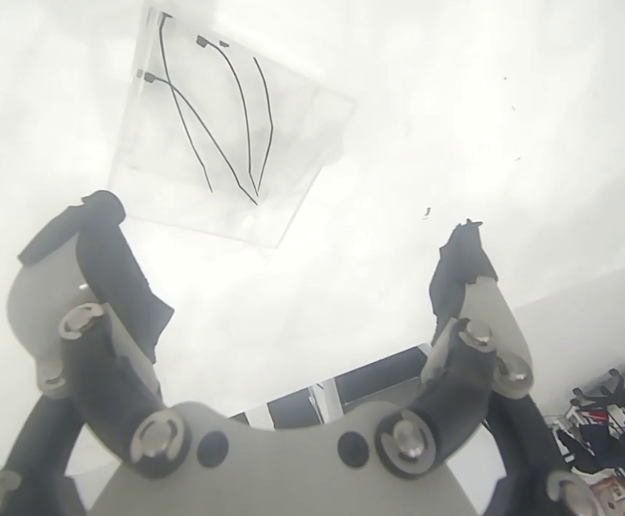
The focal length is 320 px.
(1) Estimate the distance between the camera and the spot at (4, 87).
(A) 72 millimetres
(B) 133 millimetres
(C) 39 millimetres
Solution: B
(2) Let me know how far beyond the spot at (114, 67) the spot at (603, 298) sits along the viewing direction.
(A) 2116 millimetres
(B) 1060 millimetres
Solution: A
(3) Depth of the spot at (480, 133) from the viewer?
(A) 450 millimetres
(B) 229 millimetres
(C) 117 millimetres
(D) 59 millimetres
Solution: B
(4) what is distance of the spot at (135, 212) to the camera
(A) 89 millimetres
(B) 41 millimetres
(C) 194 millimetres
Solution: C
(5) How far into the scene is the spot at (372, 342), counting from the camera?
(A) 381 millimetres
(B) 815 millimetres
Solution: A
